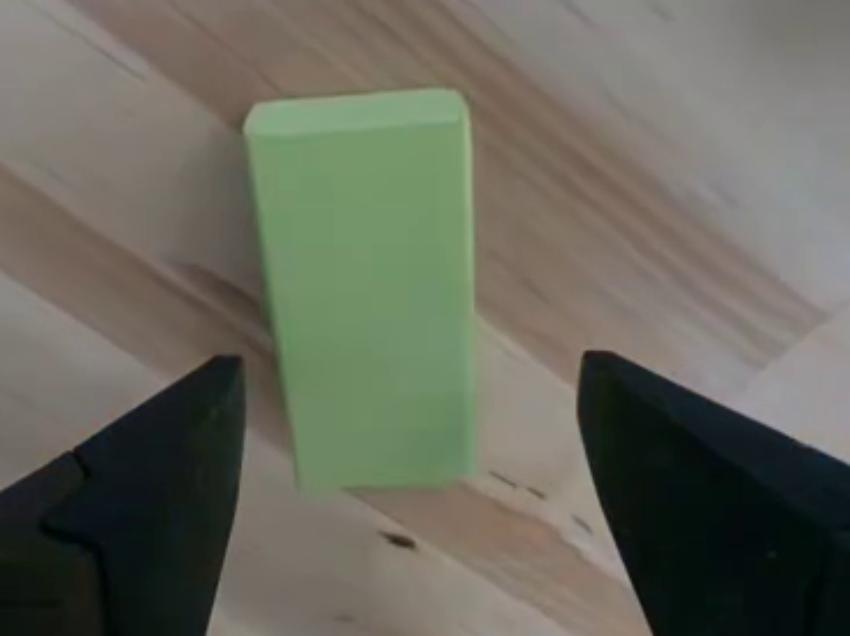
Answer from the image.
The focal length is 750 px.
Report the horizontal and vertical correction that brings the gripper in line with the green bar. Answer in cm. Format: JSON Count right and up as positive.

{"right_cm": -0.8, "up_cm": 1.3}

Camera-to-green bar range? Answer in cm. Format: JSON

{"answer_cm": 10.9}

